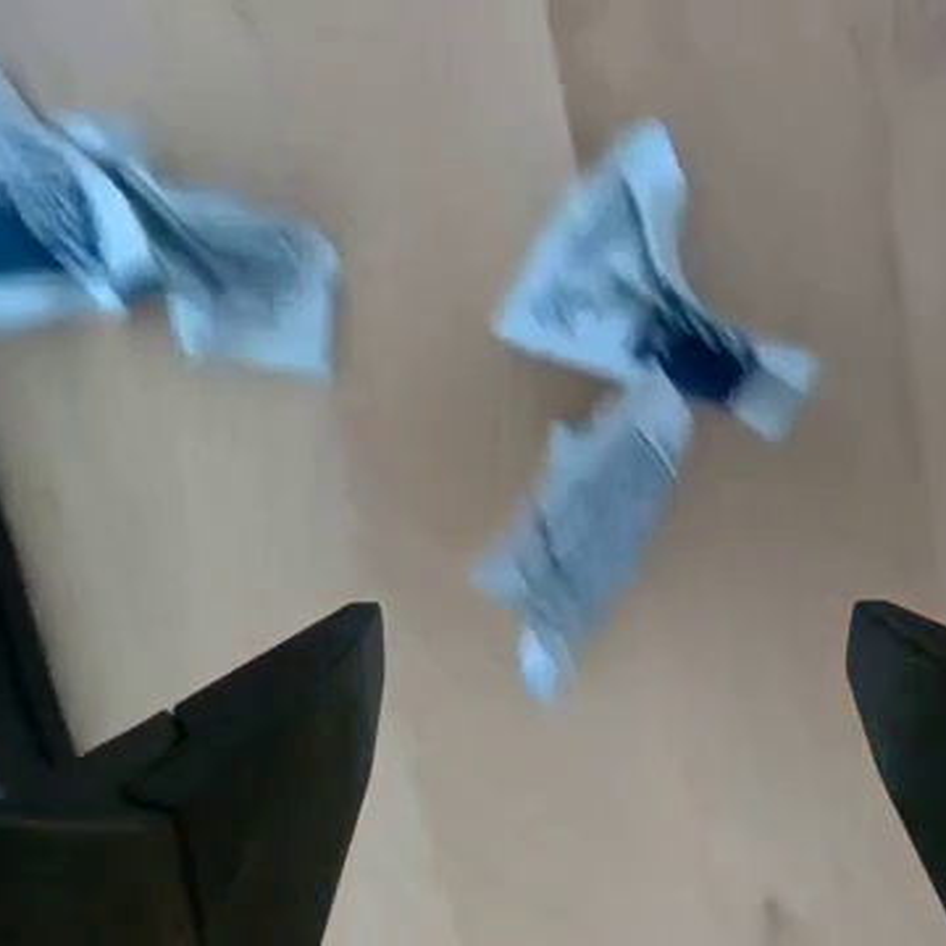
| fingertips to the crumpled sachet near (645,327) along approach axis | 0.03 metres |
